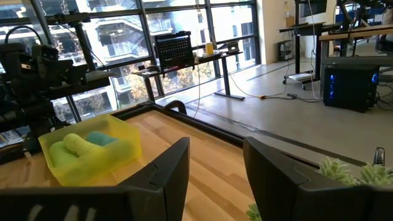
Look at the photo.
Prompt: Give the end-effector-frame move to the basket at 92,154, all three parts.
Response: Left by 23.0 centimetres; down by 17.4 centimetres; forward by 26.1 centimetres.

